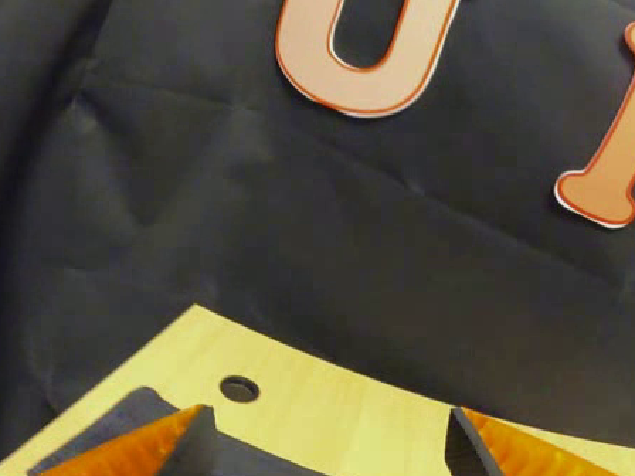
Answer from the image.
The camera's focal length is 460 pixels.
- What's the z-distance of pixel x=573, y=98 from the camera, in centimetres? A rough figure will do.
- 50 centimetres.
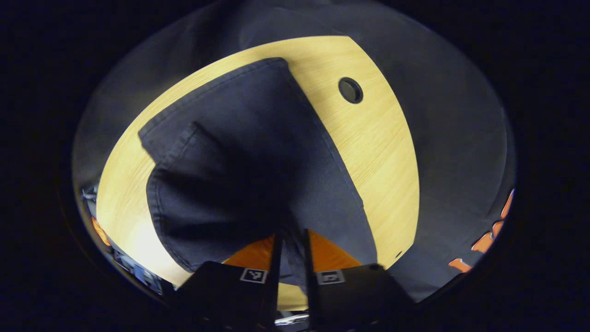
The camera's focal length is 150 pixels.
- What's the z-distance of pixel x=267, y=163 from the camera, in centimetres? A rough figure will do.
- 20 centimetres.
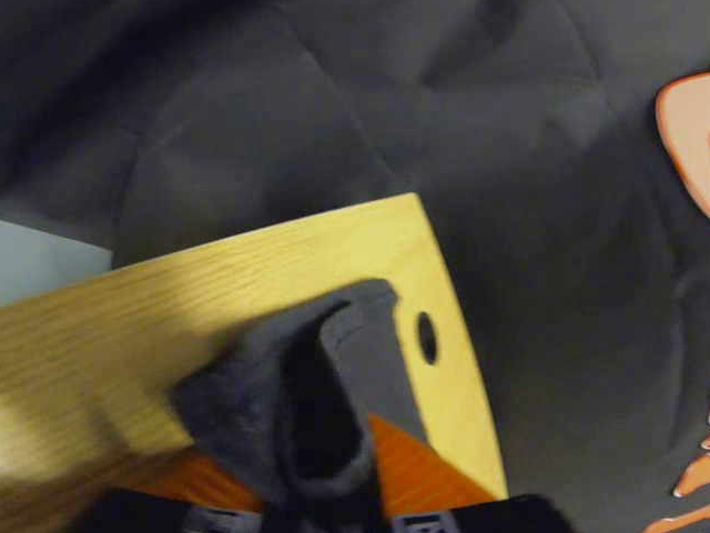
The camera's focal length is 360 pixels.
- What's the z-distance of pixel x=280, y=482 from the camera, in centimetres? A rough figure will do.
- 9 centimetres.
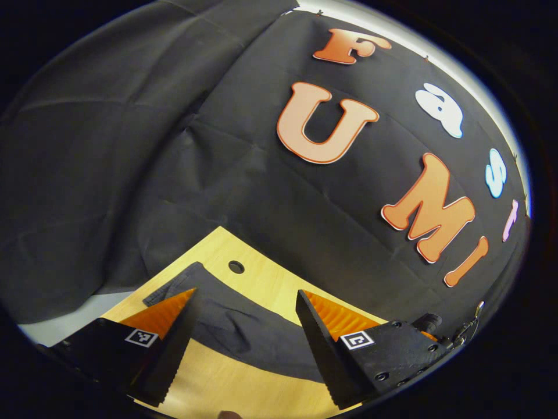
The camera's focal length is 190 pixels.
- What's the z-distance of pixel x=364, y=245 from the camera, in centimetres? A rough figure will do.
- 64 centimetres.
